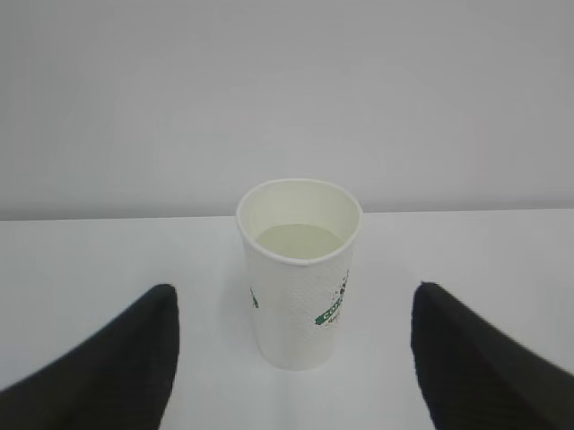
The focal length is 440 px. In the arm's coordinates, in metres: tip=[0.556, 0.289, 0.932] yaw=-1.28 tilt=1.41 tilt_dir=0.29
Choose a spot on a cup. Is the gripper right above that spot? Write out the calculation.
Cup: at (301, 268)
Going straight down, the gripper lands: below the image
Error right in the image: about 0.008 m
Error up in the image: about 0.099 m
Image right, in the arm's axes = (cos(yaw), sin(yaw)) = (cos(-1.28), sin(-1.28)) = (0.287, -0.958)
Image up, in the arm's axes = (-sin(yaw), cos(yaw)) = (0.958, 0.287)
Move = error right * image right + error up * image up = 0.008 * (0.287, -0.958) + 0.099 * (0.958, 0.287) = (0.097, 0.021) m
Target = tip + move = (0.556, 0.289) + (0.097, 0.021) = (0.653, 0.310) m
Length of the move = sqrt(0.097^2 + 0.021^2) = 0.099 m
Lined up (within 0.02 m)? 0.099 >= 0.02, so no
